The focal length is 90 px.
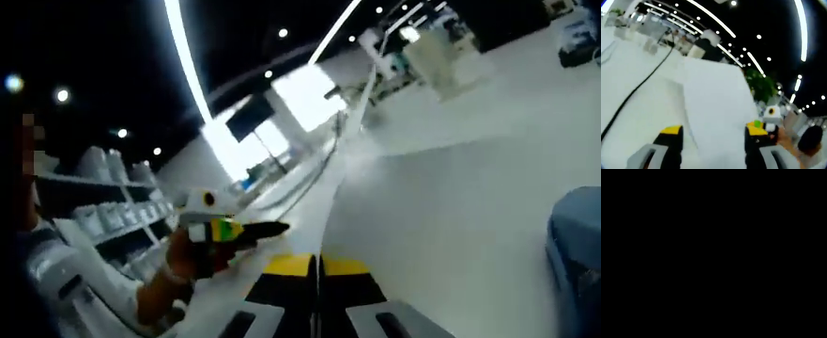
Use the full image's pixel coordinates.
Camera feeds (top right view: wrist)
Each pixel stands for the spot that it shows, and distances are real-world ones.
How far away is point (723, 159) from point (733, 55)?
20.103 feet

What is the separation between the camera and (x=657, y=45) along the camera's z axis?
0.310 m

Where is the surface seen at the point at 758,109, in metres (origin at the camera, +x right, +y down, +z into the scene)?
(0.306, 0.173, 0.541)

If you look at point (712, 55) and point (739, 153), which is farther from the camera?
point (712, 55)

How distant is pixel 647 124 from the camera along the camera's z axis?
8.7cm

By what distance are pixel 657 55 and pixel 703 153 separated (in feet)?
1.423

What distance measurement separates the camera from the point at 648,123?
0.089m

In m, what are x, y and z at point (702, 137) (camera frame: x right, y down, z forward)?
(-0.021, 0.093, 0.134)

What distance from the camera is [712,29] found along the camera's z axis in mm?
5102

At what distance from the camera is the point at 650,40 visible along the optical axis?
0.271m

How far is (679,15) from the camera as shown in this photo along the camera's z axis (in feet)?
13.091

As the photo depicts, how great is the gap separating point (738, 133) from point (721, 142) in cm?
7.6

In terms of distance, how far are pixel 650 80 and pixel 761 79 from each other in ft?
2.126

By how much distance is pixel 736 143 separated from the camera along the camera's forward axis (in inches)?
6.55

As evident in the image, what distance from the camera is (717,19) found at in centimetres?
342.3

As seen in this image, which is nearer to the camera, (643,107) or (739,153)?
(643,107)

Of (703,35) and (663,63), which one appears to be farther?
(703,35)

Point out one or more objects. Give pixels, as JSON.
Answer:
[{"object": "white table", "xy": [621, 78]}, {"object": "black cable", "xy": [638, 87]}]
